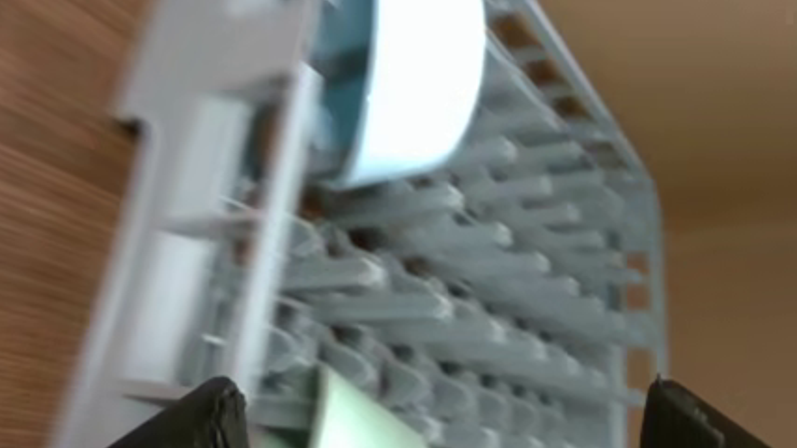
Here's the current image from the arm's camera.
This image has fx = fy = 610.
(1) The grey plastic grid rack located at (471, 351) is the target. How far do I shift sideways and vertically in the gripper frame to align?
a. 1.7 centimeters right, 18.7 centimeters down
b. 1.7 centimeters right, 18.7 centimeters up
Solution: a.
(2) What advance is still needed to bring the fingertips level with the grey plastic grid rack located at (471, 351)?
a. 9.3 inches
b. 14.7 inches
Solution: a.
